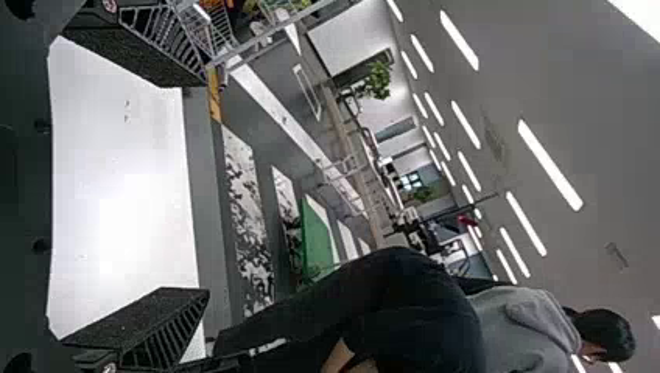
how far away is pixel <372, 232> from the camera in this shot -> 627.7 cm.
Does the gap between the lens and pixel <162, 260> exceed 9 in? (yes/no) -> Yes.
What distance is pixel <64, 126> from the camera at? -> 45.4 cm.
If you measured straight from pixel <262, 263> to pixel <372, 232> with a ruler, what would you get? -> 415.5 cm.
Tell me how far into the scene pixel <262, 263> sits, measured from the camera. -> 231.1 cm.
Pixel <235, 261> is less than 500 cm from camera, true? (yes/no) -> Yes.
